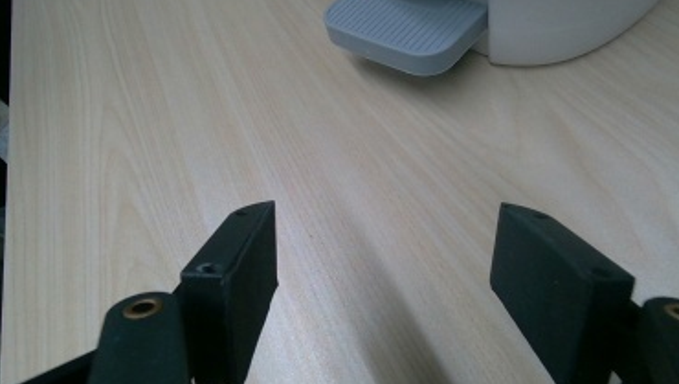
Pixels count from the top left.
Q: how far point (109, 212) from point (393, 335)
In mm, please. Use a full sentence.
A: Taking depth into account, point (109, 212) and point (393, 335) are 154 mm apart.
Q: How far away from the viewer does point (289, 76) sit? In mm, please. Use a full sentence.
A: The camera is separated from point (289, 76) by 215 mm.
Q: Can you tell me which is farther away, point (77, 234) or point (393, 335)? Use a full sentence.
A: Of point (77, 234) and point (393, 335), the one farther from the camera is point (77, 234).
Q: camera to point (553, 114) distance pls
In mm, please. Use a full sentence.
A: Point (553, 114) lies at roughly 161 mm from the camera.
